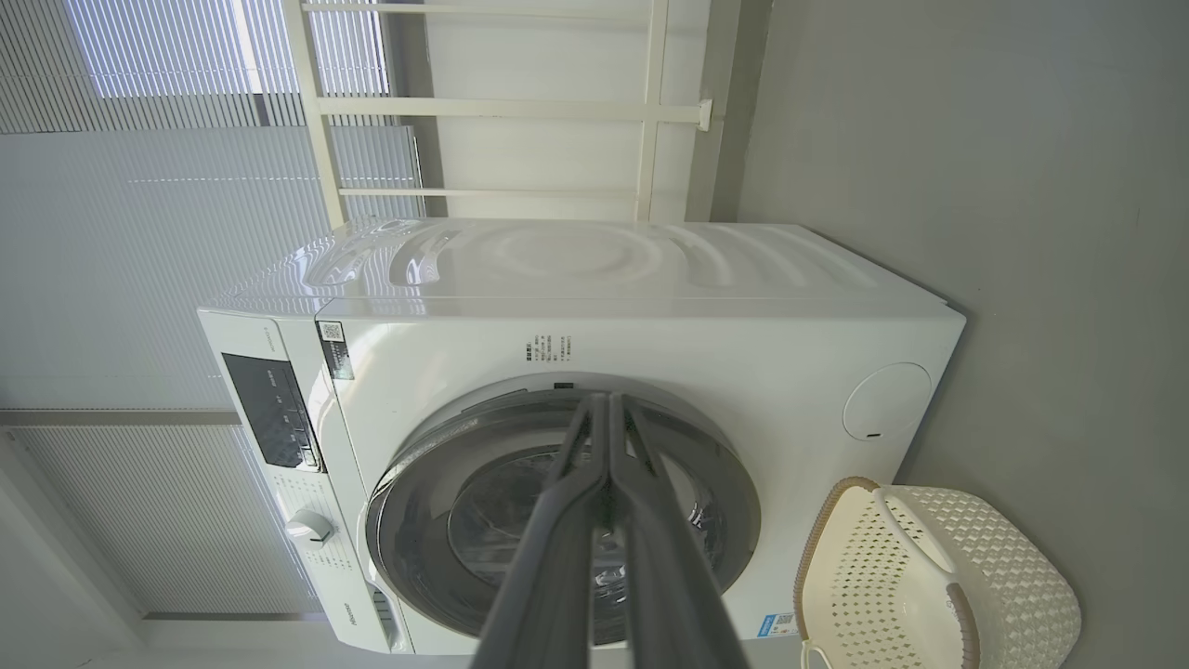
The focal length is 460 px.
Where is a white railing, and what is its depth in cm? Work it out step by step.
Position in the image: (650, 112)
Edges: (305, 113), (711, 105)
Apparent size = √((711 − 305)² + (113 − 105)²) = 406 px
Actual size ≈ 86.7 cm
Distance = focal length × actual size ÷ apparent size = 460 × 86.7 ÷ 406 = 98.2 cm
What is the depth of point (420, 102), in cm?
96.5
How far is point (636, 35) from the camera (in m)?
1.01
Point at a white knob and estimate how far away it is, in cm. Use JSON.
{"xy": [307, 528], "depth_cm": 48.4}
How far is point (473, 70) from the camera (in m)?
1.01
